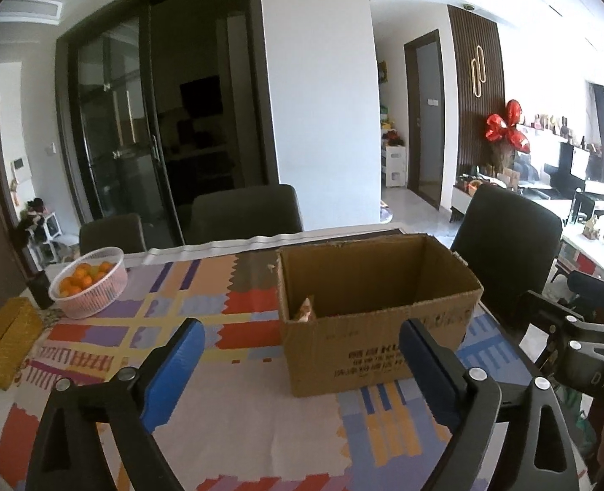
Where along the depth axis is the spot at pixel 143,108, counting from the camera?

It's roughly 1.23 metres from the lens.

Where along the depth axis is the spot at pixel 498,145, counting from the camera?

It's roughly 1.90 metres from the lens.

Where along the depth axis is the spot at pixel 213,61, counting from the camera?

It's roughly 1.26 metres from the lens.

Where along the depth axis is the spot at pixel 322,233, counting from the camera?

It's roughly 0.74 metres from the lens.

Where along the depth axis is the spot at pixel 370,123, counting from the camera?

It's roughly 1.29 metres from the lens.

